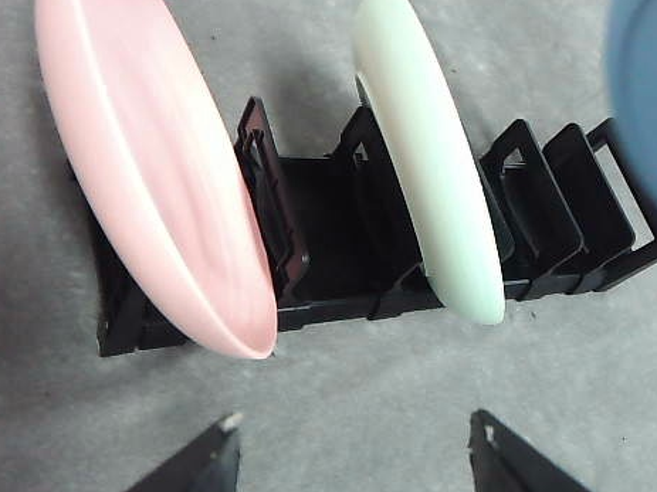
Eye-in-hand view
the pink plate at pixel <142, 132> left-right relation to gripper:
Left.
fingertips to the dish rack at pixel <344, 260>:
11 inches.
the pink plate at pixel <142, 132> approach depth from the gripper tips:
8 inches.
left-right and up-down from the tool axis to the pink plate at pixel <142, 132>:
Left by 4 inches and up by 1 inch.
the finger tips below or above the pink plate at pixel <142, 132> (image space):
Below.
